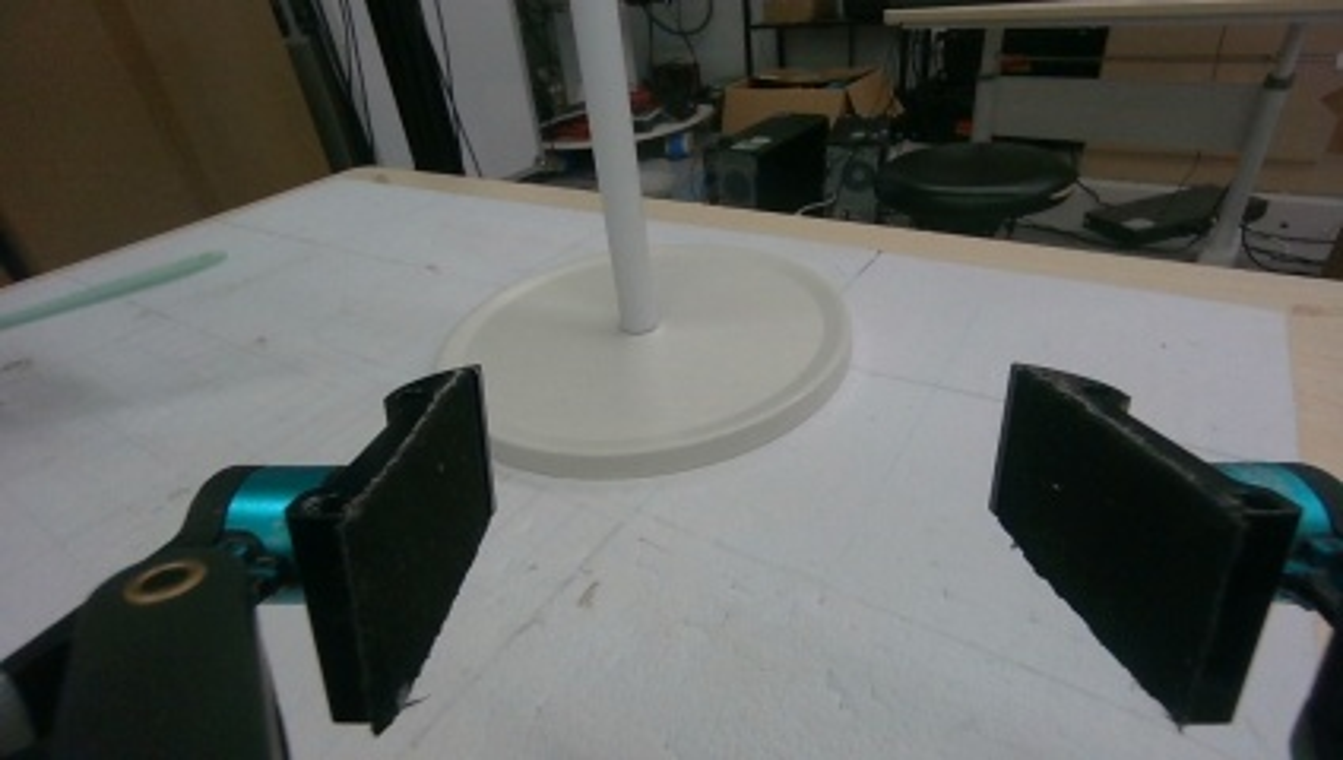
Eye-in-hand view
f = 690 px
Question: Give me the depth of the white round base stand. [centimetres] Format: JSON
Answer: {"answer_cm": 31.9}

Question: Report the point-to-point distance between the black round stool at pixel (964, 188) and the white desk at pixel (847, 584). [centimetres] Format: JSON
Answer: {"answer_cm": 101.3}

